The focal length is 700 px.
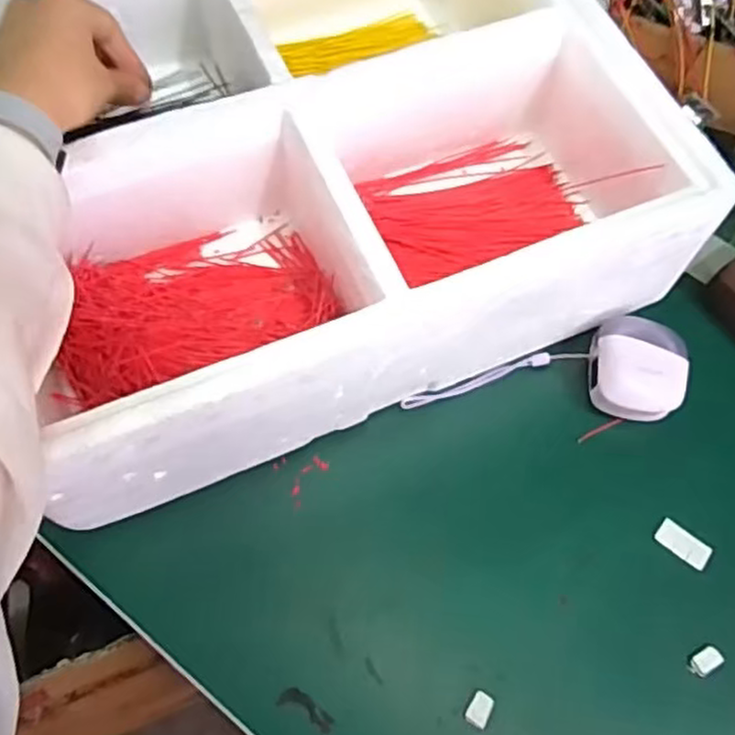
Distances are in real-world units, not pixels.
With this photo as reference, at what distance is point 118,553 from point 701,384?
1.192 ft

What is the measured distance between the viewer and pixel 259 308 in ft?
1.36

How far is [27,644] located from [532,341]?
78.8 centimetres

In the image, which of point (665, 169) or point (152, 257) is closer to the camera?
point (665, 169)

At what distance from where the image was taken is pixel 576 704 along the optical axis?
35.5 centimetres

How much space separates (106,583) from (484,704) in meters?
0.21

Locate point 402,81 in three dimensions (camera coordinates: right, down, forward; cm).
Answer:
(2.2, -17.1, 43.6)

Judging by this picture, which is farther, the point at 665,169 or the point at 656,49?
the point at 656,49

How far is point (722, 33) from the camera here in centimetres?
46.9

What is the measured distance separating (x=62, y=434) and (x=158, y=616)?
12.8 centimetres

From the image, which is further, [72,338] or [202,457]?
[72,338]

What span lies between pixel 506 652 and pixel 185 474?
195 mm

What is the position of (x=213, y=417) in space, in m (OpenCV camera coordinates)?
(-0.069, 0.023, 0.319)

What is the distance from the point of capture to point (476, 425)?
42.8 cm

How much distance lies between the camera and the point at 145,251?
17.51 inches

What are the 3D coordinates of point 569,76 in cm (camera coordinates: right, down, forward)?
(12.5, -17.8, 44.3)

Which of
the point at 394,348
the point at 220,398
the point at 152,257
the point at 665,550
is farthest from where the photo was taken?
the point at 152,257

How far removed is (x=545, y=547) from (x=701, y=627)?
94 millimetres

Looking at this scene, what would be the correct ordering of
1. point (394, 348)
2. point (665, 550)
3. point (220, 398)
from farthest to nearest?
point (665, 550) > point (394, 348) > point (220, 398)

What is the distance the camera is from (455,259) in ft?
1.41

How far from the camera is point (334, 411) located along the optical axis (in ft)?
1.25

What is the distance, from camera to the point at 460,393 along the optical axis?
435mm

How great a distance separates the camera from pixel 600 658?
1.199ft
